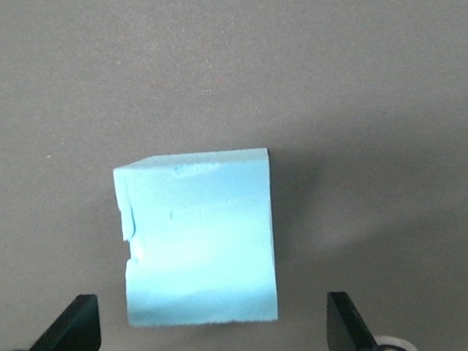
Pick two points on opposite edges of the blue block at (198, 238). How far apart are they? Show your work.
Actual span ≈ 5.2 cm
Opposite edges: (129, 242), (271, 234)
Span in the image = √((271 - 129)² + (242 - 234)²) = 142 px
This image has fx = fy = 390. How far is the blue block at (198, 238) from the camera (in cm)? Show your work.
Depth = focal length · actual span / span in the image = 390 · 5.2 / 142 = 14.3 cm
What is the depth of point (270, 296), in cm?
14.2
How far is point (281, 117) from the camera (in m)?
0.191
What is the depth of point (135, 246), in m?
0.143
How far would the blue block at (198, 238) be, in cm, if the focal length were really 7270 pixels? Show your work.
Depth = focal length · actual span / span in the image = 7270 · 5.2 / 142 = 266.2 cm
